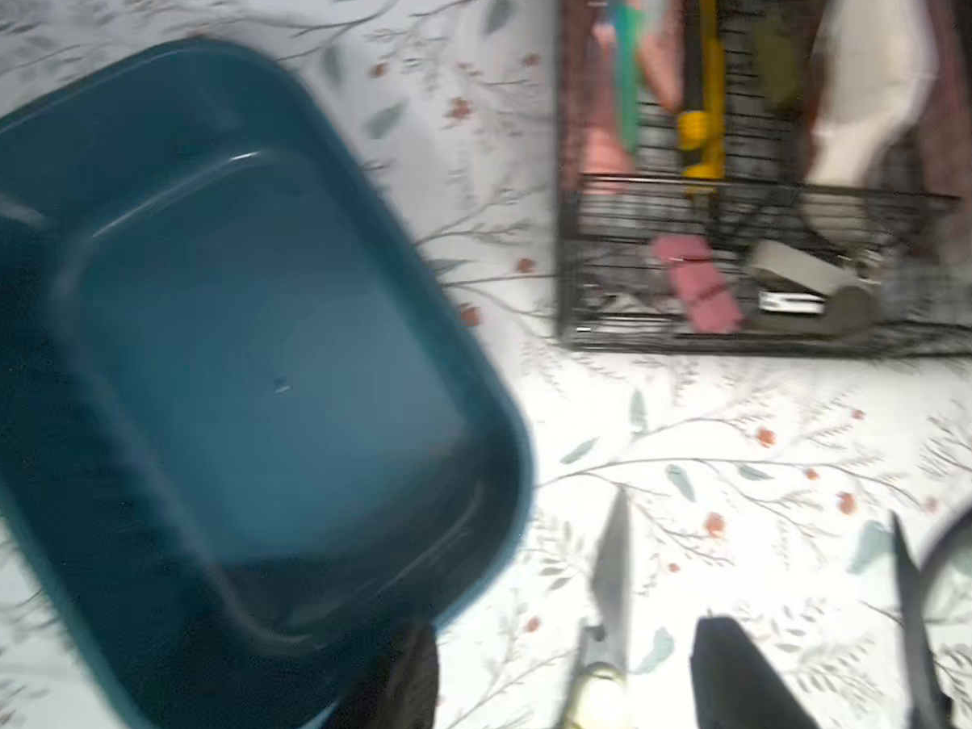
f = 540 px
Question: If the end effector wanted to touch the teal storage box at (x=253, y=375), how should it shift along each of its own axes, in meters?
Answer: 0.147 to the left, 0.047 down, 0.165 forward

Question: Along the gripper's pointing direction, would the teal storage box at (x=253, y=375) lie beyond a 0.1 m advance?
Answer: yes

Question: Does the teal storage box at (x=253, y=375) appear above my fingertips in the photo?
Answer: yes

